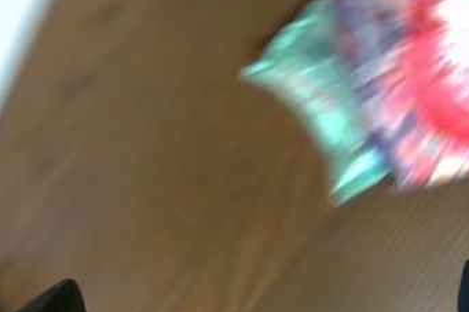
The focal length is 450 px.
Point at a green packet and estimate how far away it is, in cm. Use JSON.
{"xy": [325, 106], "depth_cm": 28.4}
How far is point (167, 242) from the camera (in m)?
0.376
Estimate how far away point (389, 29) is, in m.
0.216
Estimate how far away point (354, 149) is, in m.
0.285
